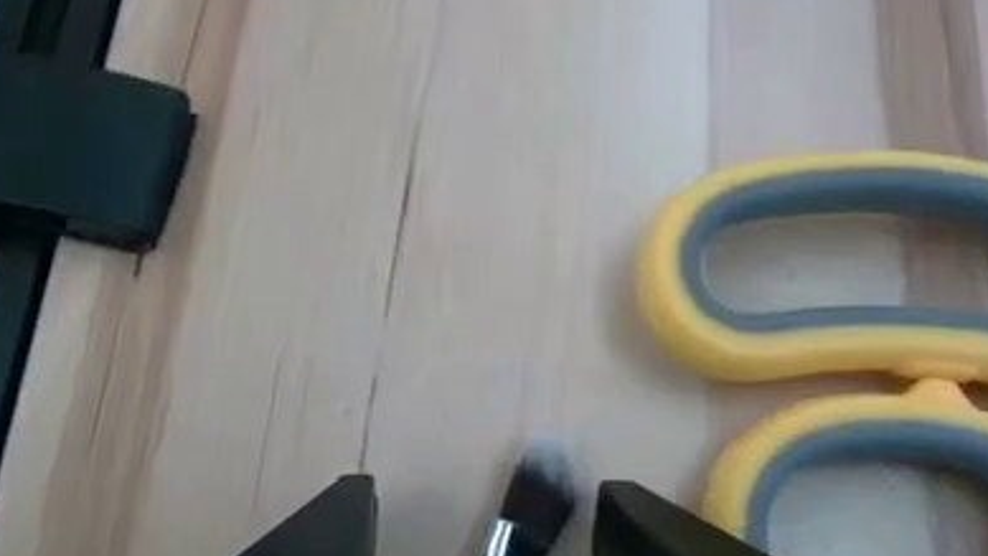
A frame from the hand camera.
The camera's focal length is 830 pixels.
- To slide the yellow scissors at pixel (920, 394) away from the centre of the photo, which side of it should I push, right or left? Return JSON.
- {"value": "left"}
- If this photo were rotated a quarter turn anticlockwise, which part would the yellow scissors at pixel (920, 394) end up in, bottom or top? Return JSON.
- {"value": "top"}
